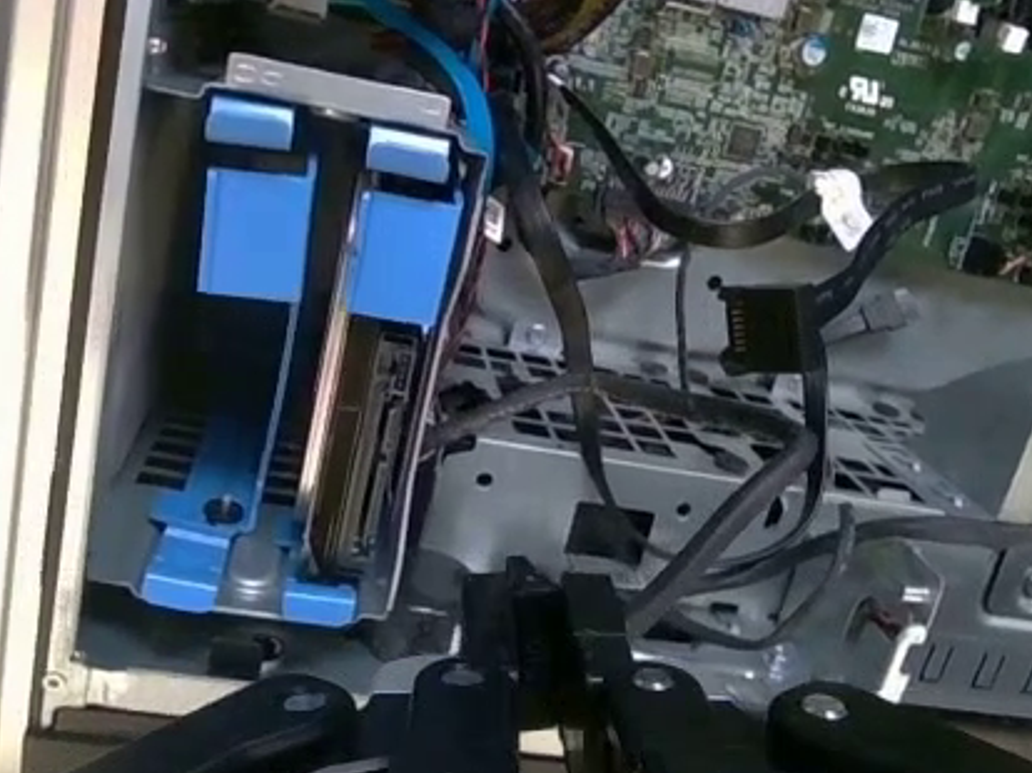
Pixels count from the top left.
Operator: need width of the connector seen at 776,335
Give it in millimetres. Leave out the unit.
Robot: 14
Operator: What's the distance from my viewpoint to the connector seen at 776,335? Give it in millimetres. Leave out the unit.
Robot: 156
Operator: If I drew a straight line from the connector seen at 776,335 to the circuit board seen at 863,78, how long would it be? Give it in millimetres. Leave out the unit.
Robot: 218
